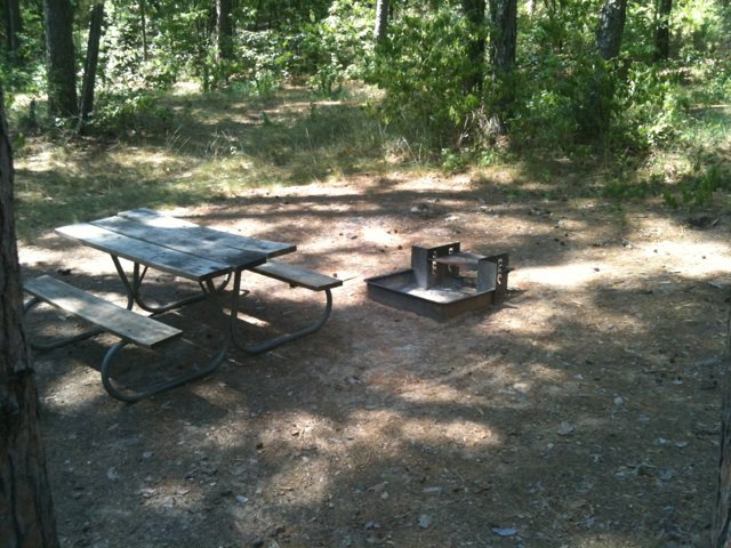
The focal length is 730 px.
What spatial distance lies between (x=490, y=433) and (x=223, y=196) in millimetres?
5735

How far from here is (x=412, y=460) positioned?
11.9ft

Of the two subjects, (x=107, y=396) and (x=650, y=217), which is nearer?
(x=107, y=396)

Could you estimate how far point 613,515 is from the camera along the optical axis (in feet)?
10.2

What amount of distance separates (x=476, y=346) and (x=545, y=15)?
15802 mm

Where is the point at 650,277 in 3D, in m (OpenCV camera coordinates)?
(2.23, 0.03, 5.71)

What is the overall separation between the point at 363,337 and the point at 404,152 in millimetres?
4802

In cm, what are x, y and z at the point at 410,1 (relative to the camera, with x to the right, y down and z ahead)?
(144, -871, 2330)

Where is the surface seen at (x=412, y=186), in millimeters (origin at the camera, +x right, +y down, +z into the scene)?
(559, -1031, 8594)

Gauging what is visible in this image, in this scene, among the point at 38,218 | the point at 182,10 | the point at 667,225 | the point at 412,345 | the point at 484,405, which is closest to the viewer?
the point at 484,405

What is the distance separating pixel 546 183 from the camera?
8312mm

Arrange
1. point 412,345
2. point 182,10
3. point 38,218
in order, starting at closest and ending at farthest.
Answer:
point 412,345, point 38,218, point 182,10

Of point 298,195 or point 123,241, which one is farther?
point 298,195

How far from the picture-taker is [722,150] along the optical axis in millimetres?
8195

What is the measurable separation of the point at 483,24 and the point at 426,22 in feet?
2.40

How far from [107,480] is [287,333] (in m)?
1.84

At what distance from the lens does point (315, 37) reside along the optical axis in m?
16.0

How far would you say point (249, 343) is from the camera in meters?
5.07

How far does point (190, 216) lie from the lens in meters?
8.03

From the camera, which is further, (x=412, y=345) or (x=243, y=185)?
(x=243, y=185)

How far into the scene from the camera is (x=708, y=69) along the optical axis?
14.5 metres

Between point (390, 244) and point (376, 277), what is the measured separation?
1225mm

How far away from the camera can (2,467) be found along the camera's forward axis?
2.01 metres
